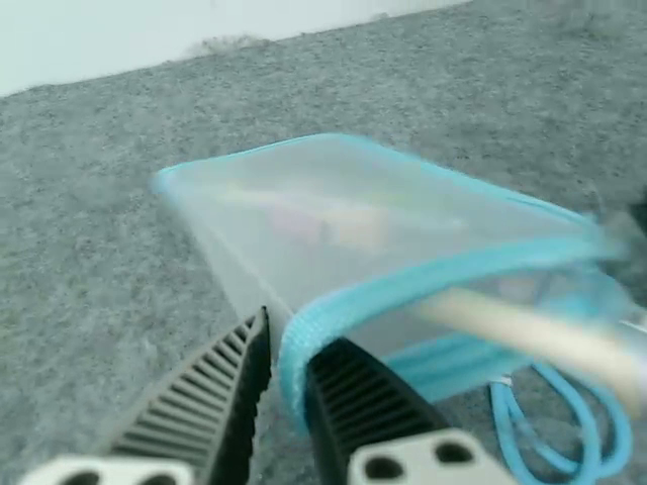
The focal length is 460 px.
[request] What is the distance between the camera and the spot at pixel (x=116, y=144)?
Options: 530 millimeters | 330 millimeters | 1370 millimeters | 852 millimeters
[reply] 330 millimeters
[request] Of the two, the pouch near (x=354, y=237) and the spot at pixel (x=215, y=47), which one is farther back?
Options: the spot at pixel (x=215, y=47) | the pouch near (x=354, y=237)
[reply] the spot at pixel (x=215, y=47)
[request] How far is the spot at pixel (x=260, y=156) from me, looking through this camera?
Options: 546 millimeters | 310 millimeters
[reply] 310 millimeters
[request] Tell me how far into the scene the spot at pixel (x=362, y=19) sits, measured from the camera.
Options: 447 millimeters | 275 millimeters | 727 millimeters
[reply] 447 millimeters
